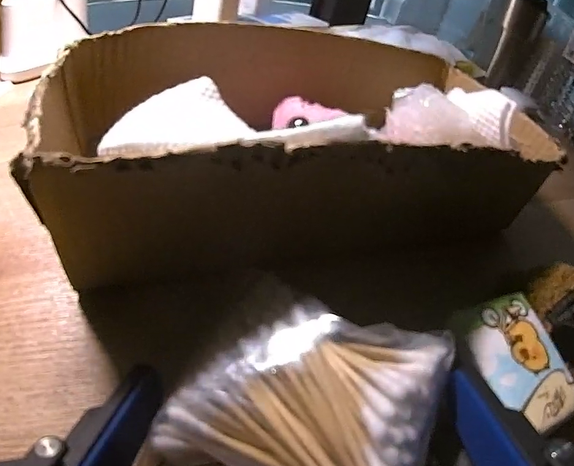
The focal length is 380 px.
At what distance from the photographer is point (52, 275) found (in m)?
0.14

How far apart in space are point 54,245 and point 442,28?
2473mm

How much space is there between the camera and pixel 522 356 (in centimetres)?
12.3

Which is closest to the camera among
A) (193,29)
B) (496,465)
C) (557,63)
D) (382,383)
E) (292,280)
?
(496,465)

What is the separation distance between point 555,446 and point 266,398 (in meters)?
0.07

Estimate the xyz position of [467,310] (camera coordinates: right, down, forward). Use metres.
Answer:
(0.074, 0.031, 0.140)

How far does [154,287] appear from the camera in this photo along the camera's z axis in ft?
0.47

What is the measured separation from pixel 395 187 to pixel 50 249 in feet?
0.50

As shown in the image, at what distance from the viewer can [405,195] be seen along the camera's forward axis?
148 mm

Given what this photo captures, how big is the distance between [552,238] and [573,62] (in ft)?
1.12

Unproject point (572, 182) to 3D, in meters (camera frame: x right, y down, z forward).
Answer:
(0.311, -0.064, 0.323)

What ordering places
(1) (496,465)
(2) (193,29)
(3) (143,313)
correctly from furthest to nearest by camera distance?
(2) (193,29), (3) (143,313), (1) (496,465)

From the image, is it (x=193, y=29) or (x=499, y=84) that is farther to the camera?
(x=499, y=84)

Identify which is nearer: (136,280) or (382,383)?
(382,383)

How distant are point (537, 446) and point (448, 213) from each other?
0.13 metres

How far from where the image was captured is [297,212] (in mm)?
135

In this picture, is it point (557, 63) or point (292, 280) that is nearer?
point (292, 280)

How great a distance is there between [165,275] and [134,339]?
29 millimetres

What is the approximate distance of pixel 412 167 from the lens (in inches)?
5.26

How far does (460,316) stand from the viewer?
139 millimetres

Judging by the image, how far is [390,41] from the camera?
405 millimetres

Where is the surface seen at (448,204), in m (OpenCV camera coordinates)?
(0.076, -0.015, 0.166)

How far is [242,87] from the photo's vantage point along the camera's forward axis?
0.722 feet
